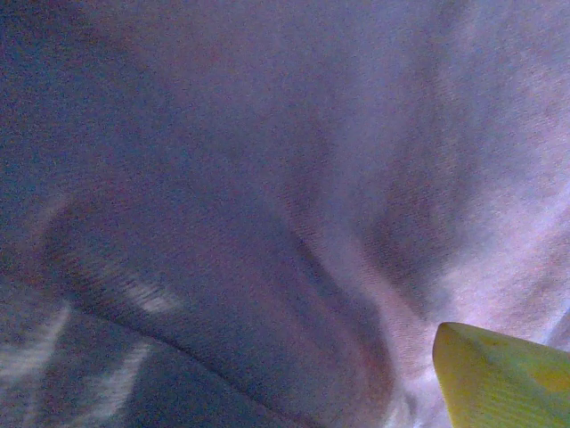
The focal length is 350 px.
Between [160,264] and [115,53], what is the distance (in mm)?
51

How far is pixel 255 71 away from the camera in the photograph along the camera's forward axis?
84mm

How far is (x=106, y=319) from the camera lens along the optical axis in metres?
0.088

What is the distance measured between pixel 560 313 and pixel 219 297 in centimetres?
14.7

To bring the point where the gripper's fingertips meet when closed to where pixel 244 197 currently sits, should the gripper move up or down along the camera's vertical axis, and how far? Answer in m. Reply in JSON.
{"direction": "up", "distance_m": 0.039}

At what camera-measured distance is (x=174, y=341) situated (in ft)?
0.309

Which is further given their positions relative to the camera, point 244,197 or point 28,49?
point 244,197

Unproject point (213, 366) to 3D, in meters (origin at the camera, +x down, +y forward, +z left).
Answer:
(0.044, 0.099, 0.020)

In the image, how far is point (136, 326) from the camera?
0.281 feet

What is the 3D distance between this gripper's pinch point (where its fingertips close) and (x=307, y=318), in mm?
17

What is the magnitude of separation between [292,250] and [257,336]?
0.089 ft

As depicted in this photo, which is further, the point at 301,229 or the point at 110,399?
the point at 301,229

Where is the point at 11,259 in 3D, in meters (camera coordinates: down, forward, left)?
(0.011, 0.078, 0.062)

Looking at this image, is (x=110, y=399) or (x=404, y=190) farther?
(x=404, y=190)

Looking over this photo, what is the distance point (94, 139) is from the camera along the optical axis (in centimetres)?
8.1

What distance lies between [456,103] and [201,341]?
104 mm

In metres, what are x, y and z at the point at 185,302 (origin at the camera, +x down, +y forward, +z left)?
(0.024, 0.093, 0.027)

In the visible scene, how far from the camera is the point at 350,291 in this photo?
117 millimetres

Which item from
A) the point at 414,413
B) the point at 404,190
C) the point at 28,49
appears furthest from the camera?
the point at 414,413

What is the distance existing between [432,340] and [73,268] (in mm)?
122

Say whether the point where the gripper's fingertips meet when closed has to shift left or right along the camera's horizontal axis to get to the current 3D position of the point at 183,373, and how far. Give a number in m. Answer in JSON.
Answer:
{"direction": "left", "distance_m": 0.029}

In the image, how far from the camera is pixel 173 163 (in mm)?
89

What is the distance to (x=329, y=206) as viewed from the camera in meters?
0.107

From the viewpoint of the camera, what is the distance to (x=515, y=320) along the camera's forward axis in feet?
0.462

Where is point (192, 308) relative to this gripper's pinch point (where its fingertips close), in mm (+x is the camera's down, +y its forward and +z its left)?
(-9, 0, 26)

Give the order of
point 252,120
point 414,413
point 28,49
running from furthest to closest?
point 414,413 → point 252,120 → point 28,49

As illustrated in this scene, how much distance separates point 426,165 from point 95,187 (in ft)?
0.313
